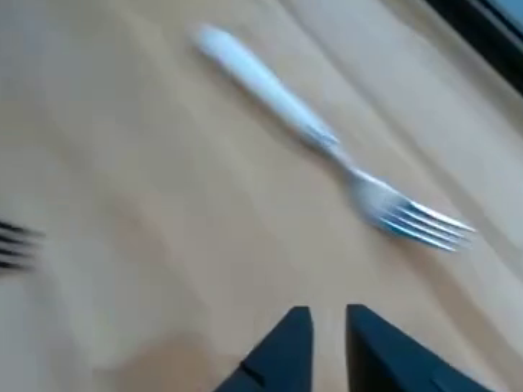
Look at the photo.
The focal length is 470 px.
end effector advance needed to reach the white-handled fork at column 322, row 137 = 0.143 m
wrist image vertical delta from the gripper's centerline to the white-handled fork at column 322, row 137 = Up by 0.024 m
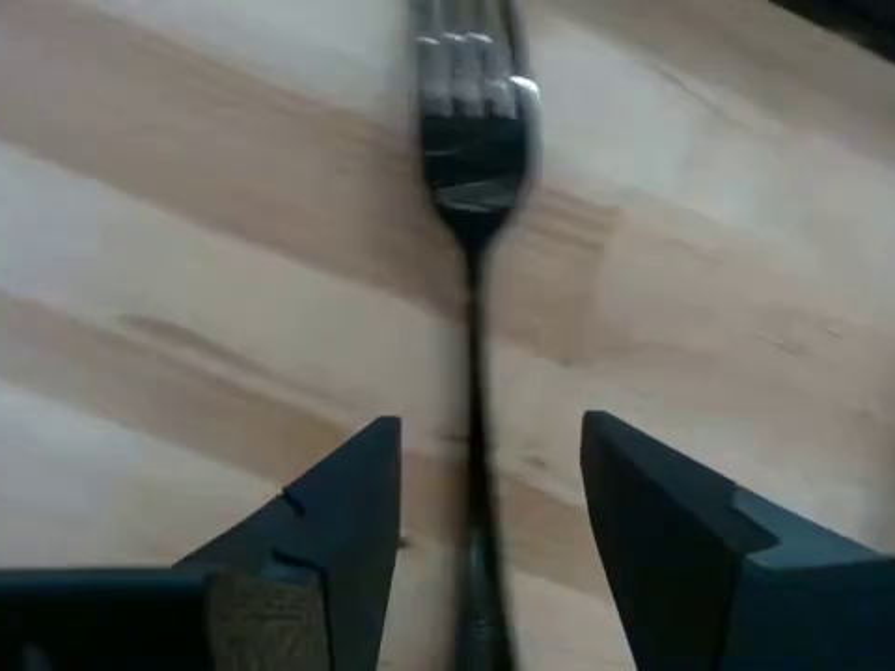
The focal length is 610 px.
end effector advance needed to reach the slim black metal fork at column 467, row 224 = 0.036 m
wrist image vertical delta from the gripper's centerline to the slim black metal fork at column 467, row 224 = Up by 0.032 m
